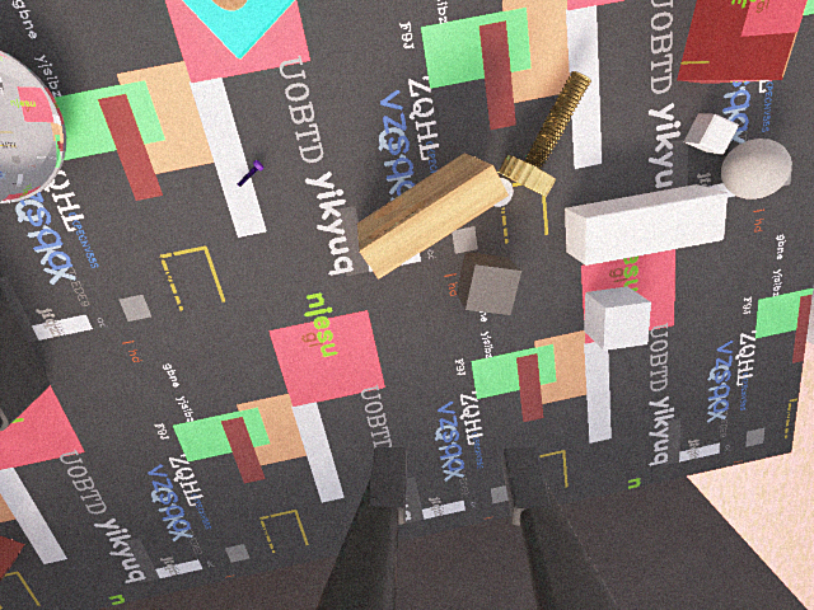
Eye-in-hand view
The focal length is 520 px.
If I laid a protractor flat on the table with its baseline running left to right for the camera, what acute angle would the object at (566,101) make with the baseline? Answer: 63 degrees
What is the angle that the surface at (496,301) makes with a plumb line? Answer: 90 degrees
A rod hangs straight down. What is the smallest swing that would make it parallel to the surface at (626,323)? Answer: 90 degrees
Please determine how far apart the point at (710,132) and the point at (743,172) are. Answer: 0.037 m
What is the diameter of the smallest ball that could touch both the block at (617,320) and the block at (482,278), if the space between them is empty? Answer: 0.072 m
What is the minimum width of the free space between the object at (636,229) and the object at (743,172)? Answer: 0.011 m
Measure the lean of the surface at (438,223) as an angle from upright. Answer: 90 degrees
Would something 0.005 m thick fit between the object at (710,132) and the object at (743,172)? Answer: yes
